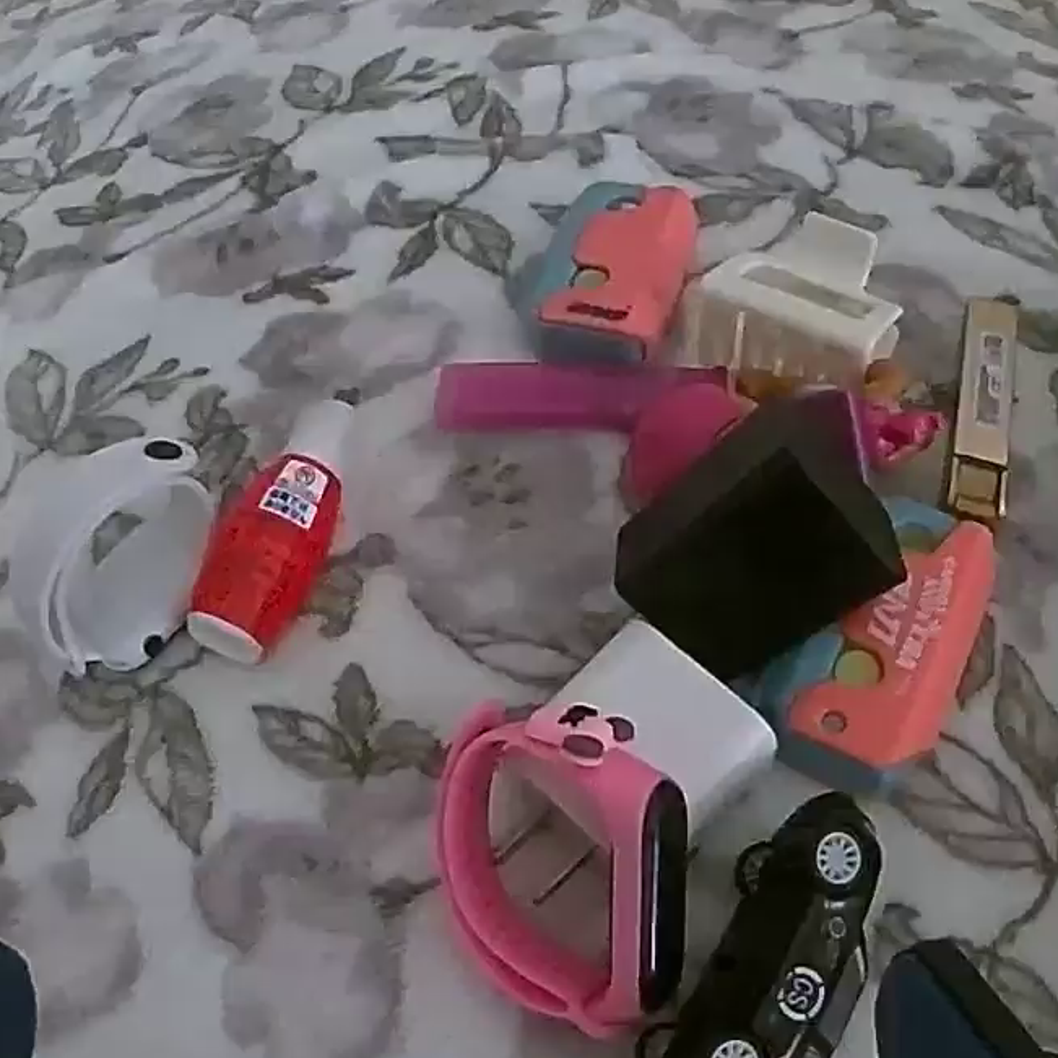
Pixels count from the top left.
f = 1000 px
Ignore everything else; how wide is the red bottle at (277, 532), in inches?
1.1 in
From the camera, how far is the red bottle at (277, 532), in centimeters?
24.8 cm
